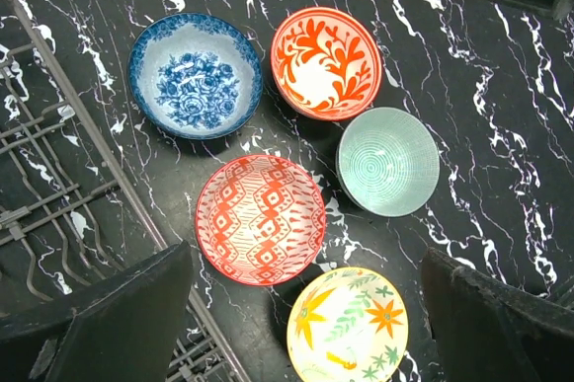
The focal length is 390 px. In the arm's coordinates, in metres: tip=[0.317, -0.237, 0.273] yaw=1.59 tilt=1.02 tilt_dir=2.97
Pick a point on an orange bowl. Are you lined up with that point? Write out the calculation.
Orange bowl: pixel (260, 213)
Spot straight below the gripper: (235, 247)
Gap right in the picture ≈ 0.024 m
Gap up in the picture ≈ 0.033 m
Picture right, in the arm's axes = (cos(yaw), sin(yaw)) = (cos(1.59), sin(1.59)) = (-0.019, 1.000)
Picture up, in the arm's axes = (-sin(yaw), cos(yaw)) = (-1.000, -0.019)
Move = gap right · picture right + gap up · picture up = 0.024 · (-0.019, 1.000) + 0.033 · (-1.000, -0.019) = (-0.033, 0.023) m
New position = tip + move = (0.317, -0.237) + (-0.033, 0.023) = (0.284, -0.214) m
Distance to move = √((-0.033)² + 0.023²) = 0.040 m
Lined up (within 0.02 m)? 0.040 ≥ 0.02, so no
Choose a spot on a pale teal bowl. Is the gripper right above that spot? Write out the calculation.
Pale teal bowl: pixel (387, 158)
Spot straight below the gripper: (235, 247)
Gap right in the picture ≈ 0.159 m
Gap up in the picture ≈ 0.096 m
Picture right, in the arm's axes = (cos(yaw), sin(yaw)) = (cos(1.59), sin(1.59)) = (-0.019, 1.000)
Picture up, in the arm's axes = (-sin(yaw), cos(yaw)) = (-1.000, -0.019)
Move = gap right · picture right + gap up · picture up = 0.159 · (-0.019, 1.000) + 0.096 · (-1.000, -0.019) = (-0.099, 0.157) m
New position = tip + move = (0.317, -0.237) + (-0.099, 0.157) = (0.218, -0.080) m
Distance to move = √((-0.099)² + 0.157²) = 0.186 m
Lined up (within 0.02 m)? 0.186 ≥ 0.02, so no
